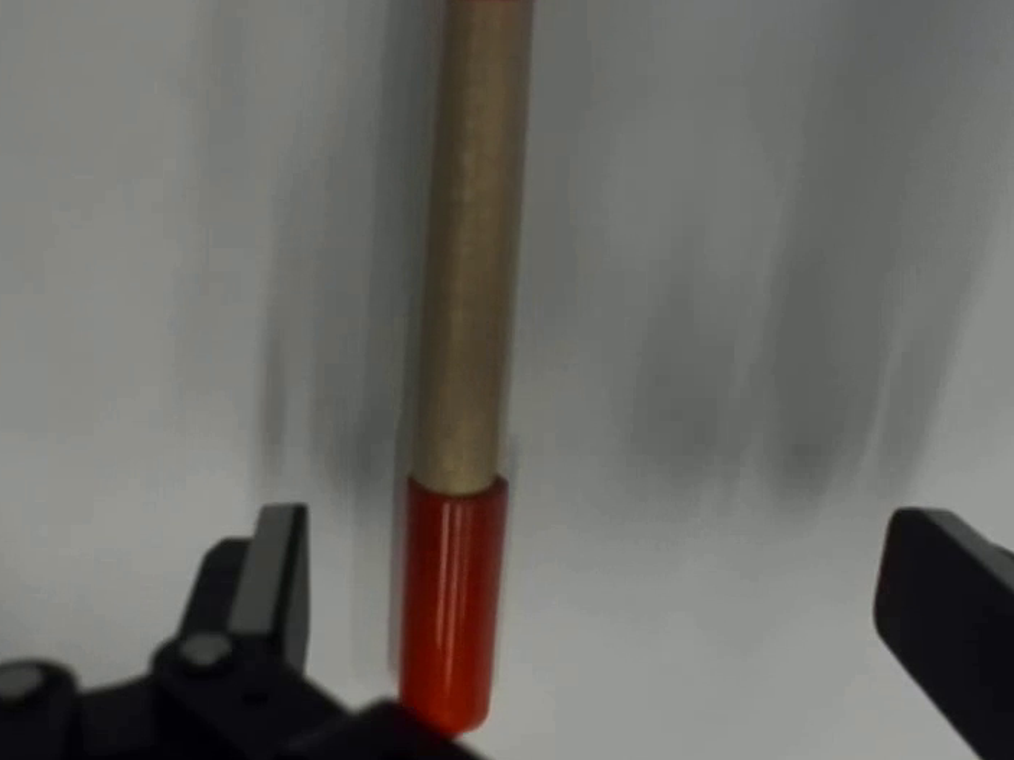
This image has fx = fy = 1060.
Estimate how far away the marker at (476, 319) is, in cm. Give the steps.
Actual span ~ 1.4 cm
Edge pixels: (421, 316), (511, 322)
Span in pixels = sqrt((511 - 421)**2 + (322 - 316)**2) = 90 px
Depth = focal length * actual span / span in pixels = 1060 * 1.4 / 90 = 16.5 cm
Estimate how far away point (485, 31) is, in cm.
14.9
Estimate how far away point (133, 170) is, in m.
0.166
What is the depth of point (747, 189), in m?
0.165
